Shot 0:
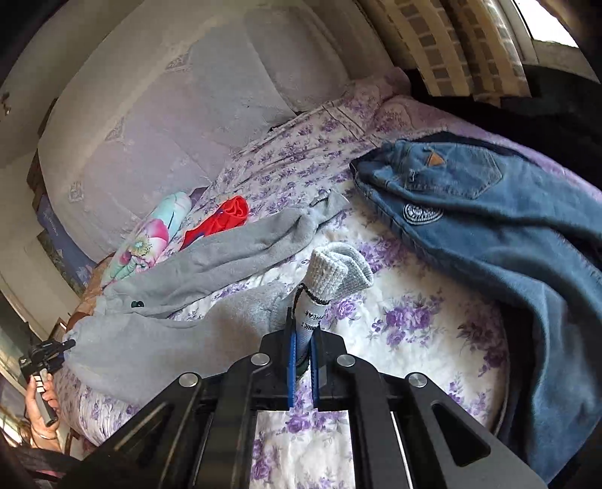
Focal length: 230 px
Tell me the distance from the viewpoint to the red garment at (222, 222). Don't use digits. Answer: fifty centimetres
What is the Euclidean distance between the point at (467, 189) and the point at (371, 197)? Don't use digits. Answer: thirteen centimetres
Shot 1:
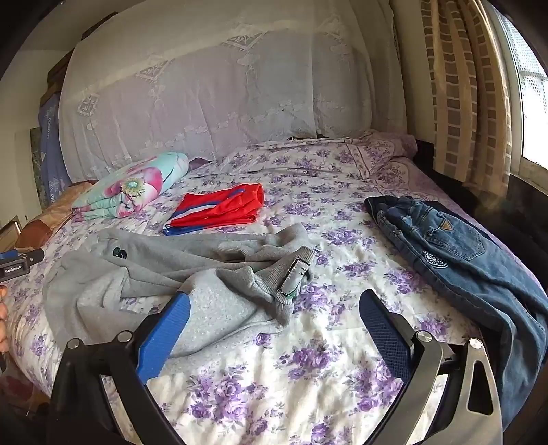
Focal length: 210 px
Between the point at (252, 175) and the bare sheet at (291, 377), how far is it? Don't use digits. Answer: sixty-eight centimetres
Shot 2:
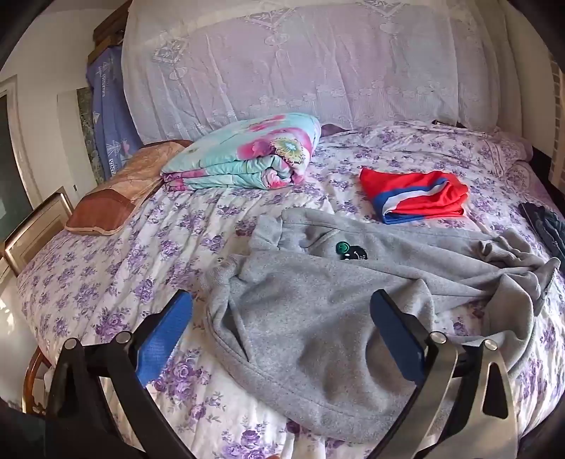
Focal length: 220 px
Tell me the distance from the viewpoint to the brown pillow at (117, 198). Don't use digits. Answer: fifty centimetres
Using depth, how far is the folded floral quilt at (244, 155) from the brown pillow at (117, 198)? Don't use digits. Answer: forty centimetres
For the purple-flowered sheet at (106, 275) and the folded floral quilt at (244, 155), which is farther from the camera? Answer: the folded floral quilt
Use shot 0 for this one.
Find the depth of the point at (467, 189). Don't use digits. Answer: twenty-one centimetres
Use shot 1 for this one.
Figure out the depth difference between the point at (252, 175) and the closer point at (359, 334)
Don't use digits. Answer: fifty-three centimetres
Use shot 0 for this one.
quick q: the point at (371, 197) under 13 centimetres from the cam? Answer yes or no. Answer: no
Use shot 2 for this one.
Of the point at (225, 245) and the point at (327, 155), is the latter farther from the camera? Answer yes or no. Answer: yes
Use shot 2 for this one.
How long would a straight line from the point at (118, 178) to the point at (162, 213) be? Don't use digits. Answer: twenty-nine centimetres
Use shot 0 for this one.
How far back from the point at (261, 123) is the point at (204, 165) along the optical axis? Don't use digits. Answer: fourteen centimetres
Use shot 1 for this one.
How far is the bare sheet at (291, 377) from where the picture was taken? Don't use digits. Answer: eighteen centimetres
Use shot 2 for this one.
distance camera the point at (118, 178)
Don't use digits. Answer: fifty-seven centimetres
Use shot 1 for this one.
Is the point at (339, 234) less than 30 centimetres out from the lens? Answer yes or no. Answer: no
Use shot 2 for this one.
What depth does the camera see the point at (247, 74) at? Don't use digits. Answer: sixty-nine centimetres
